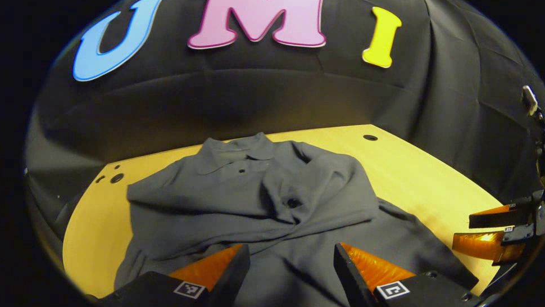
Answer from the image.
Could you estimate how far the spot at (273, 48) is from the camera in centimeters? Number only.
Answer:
39.8
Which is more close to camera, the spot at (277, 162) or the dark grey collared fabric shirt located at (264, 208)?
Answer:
dark grey collared fabric shirt located at (264, 208)
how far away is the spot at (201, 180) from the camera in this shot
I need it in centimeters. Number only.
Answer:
39.0
